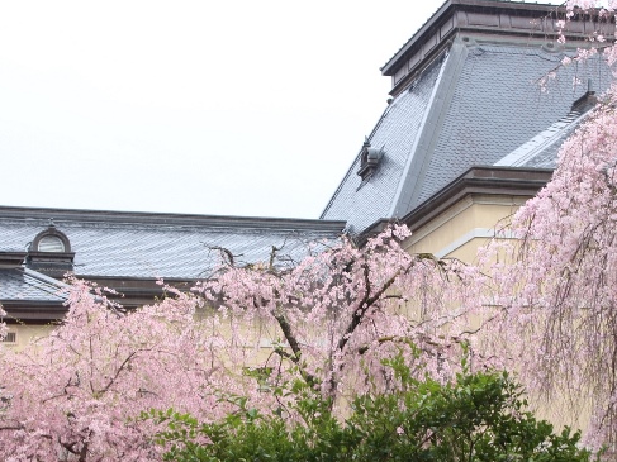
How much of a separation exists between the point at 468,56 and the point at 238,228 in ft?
27.9

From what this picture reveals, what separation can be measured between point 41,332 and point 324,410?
53.8ft

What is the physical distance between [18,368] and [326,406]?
8455mm

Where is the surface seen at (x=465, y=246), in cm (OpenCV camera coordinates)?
(289, 28, 2171)

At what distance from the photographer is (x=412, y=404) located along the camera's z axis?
25.5 ft

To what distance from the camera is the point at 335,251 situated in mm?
14542

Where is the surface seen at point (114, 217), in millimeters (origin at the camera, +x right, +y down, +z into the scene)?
(-5251, -380, 32363)

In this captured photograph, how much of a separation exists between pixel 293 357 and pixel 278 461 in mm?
4282

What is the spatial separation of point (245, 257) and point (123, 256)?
9.92 feet

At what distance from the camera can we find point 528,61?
28441 millimetres

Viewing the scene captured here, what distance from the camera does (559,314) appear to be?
9639 millimetres

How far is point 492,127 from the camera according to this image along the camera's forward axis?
26090 millimetres

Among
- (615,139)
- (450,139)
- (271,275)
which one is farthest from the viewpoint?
(450,139)

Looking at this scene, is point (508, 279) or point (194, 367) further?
point (194, 367)

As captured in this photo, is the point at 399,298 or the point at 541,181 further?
the point at 541,181

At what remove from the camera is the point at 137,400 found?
15633 mm

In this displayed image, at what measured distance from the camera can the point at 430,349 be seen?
13.3 m

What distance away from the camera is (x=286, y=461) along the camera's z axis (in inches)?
306

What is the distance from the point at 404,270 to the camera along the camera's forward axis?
45.1ft

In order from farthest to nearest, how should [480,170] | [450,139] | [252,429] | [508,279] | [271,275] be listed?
[450,139] > [480,170] > [271,275] > [508,279] > [252,429]

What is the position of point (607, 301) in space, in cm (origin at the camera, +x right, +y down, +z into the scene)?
(237, 56, 933)

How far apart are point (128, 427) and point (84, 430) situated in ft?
1.79

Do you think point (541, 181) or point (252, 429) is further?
point (541, 181)
